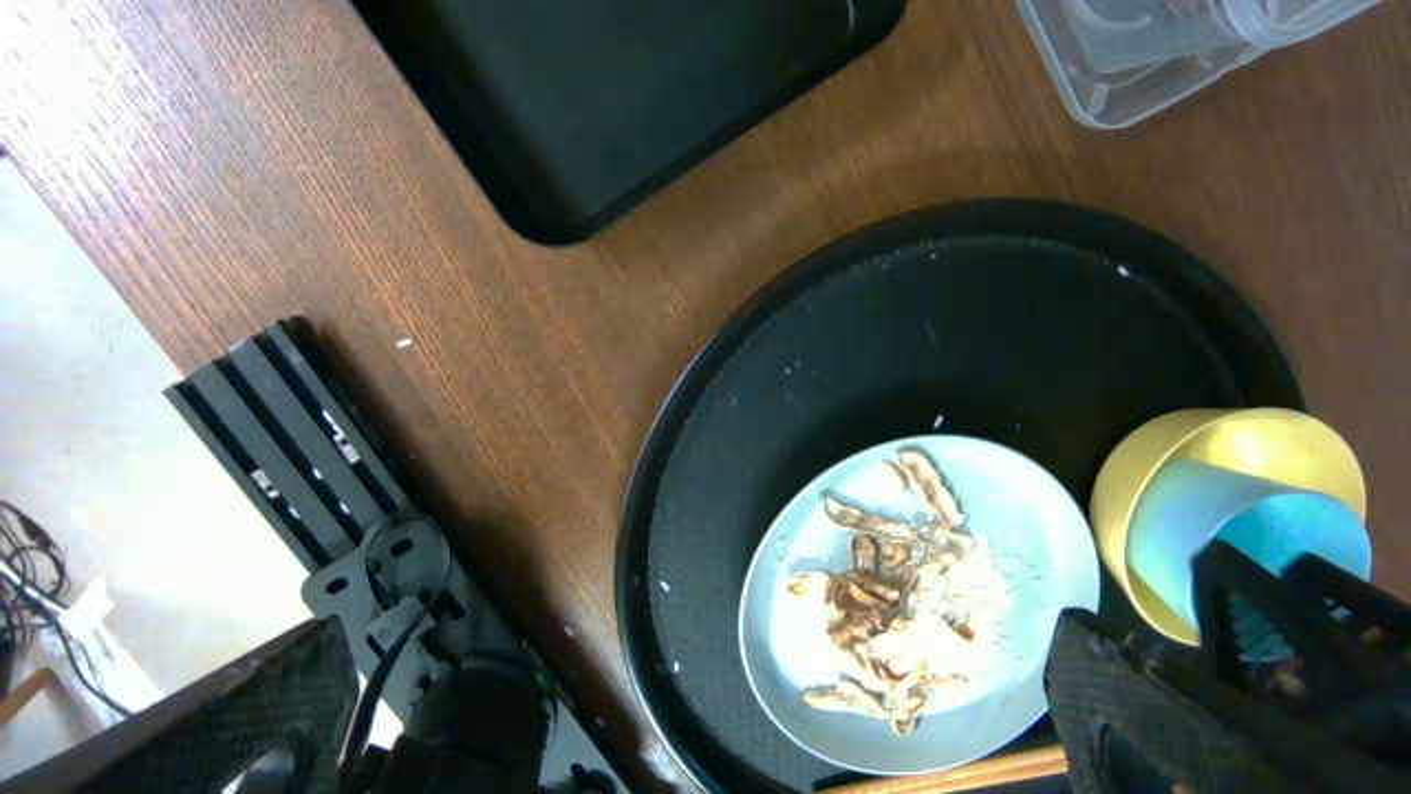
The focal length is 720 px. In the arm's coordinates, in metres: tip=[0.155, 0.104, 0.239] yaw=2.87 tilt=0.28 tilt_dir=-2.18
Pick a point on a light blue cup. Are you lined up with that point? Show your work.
Light blue cup: pixel (1207, 503)
Going straight down, the gripper lands at: (656, 367)
Offset right in the picture ~ 0.230 m
Offset up in the picture ~ -0.047 m
Picture right, in the arm's axes = (cos(yaw), sin(yaw)) = (cos(2.87), sin(2.87)) = (-0.963, 0.268)
Picture up, in the arm's axes = (-sin(yaw), cos(yaw)) = (-0.268, -0.963)
Move = offset right * picture right + offset up * picture up = 0.230 * (-0.963, 0.268) + (-0.047) * (-0.268, -0.963) = (-0.209, 0.107) m
New position = tip + move = (0.155, 0.104) + (-0.209, 0.107) = (-0.054, 0.211) m
Length of the move = sqrt((-0.209)**2 + 0.107**2) = 0.235 m
Lined up (within 0.02 m)? 0.235 >= 0.02, so no
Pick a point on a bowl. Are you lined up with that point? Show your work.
Bowl: pixel (1017, 503)
Going straight down, the gripper lands at: (656, 367)
Offset right in the picture ~ 0.185 m
Offset up in the picture ~ -0.070 m
Picture right, in the arm's axes = (cos(yaw), sin(yaw)) = (cos(2.87), sin(2.87)) = (-0.963, 0.268)
Picture up, in the arm's axes = (-sin(yaw), cos(yaw)) = (-0.268, -0.963)
Move = offset right * picture right + offset up * picture up = 0.185 * (-0.963, 0.268) + (-0.070) * (-0.268, -0.963) = (-0.159, 0.117) m
New position = tip + move = (0.155, 0.104) + (-0.159, 0.117) = (-0.004, 0.221) m
Length of the move = sqrt((-0.159)**2 + 0.117**2) = 0.197 m
Lined up (within 0.02 m)? 0.197 >= 0.02, so no
